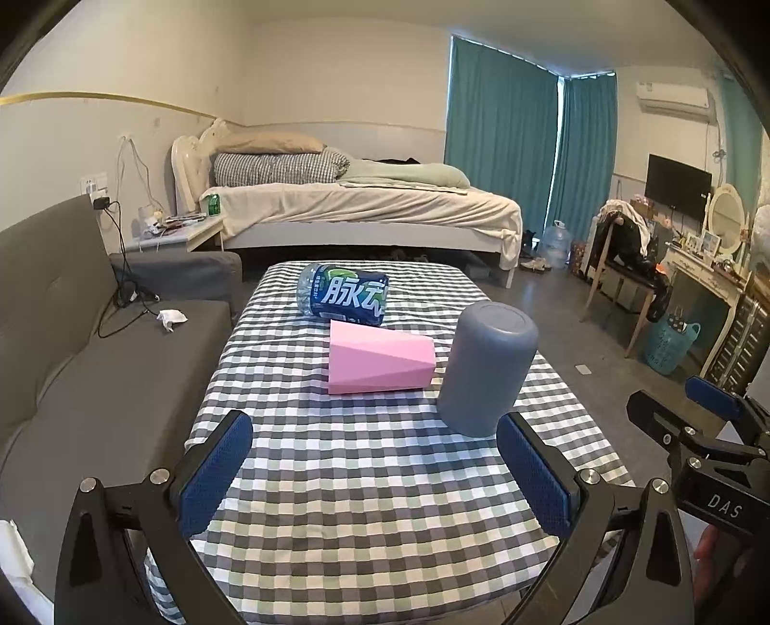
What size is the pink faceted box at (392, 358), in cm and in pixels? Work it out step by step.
Physical size ≈ 9.5 cm
Edges: (328, 357), (435, 359)
Size in the image = √((435 − 328)² + (359 − 357)²) = 107 px
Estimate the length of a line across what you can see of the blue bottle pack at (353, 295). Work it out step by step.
Physical size ≈ 11.3 cm
Edges: (297, 286), (385, 300)
Size in the image = √((385 − 297)² + (300 − 286)²) = 89 px
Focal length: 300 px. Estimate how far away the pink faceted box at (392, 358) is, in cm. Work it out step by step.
Distance = focal length × physical size ÷ size in the image = 300 × 9.5 ÷ 107 = 26.6 cm
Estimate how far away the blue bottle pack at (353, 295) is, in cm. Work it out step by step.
Distance = focal length × physical size ÷ size in the image = 300 × 11.3 ÷ 89 = 38.1 cm
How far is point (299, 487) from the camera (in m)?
0.187
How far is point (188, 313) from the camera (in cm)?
77.7
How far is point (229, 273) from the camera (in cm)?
86.1
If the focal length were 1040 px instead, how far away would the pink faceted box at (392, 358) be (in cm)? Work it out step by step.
Distance = focal length × physical size ÷ size in the image = 1040 × 9.5 ÷ 107 = 92.3 cm
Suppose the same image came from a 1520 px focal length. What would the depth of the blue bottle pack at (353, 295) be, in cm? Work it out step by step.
Distance = focal length × physical size ÷ size in the image = 1520 × 11.3 ÷ 89 = 193.0 cm
